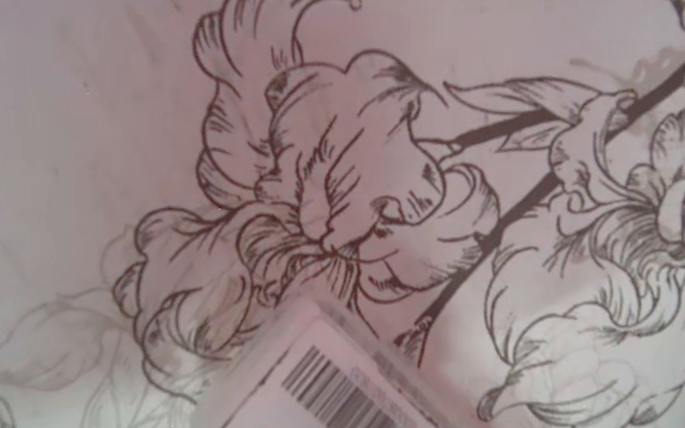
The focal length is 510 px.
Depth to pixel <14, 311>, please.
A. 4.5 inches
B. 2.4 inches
A
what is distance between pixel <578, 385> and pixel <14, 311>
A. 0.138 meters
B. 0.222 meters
A
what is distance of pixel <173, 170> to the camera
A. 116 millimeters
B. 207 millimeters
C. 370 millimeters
A
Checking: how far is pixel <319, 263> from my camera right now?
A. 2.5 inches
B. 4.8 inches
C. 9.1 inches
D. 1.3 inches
B
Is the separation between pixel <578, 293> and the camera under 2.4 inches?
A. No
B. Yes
A
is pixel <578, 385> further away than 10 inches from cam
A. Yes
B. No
B
